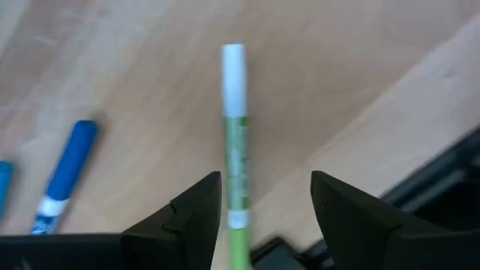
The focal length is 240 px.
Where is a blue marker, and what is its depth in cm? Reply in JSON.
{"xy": [64, 176], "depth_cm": 12.7}
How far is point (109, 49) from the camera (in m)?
0.11
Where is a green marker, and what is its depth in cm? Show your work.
Position in the image: (237, 150)
Edge pixels: (226, 157), (247, 156)
Apparent size = sqrt((247 - 226)^2 + (157 - 156)^2) = 21 px
True size: about 1.1 cm
Depth = focal length * true size / apparent size = 240 * 1.1 / 21 = 12.6 cm
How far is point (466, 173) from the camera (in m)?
0.12
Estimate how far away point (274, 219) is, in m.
0.14
